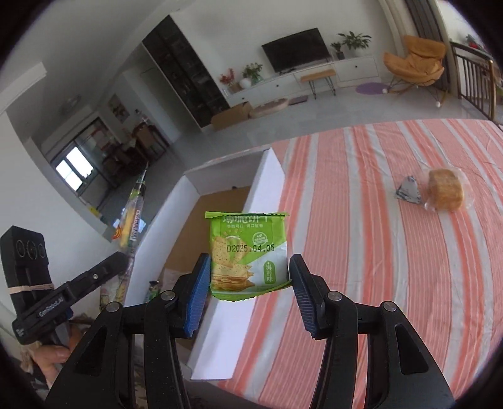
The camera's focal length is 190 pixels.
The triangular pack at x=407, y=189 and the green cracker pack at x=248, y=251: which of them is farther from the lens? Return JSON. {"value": "triangular pack"}
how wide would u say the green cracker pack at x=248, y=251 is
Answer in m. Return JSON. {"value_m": 0.047}
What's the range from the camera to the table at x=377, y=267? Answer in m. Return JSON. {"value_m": 0.249}
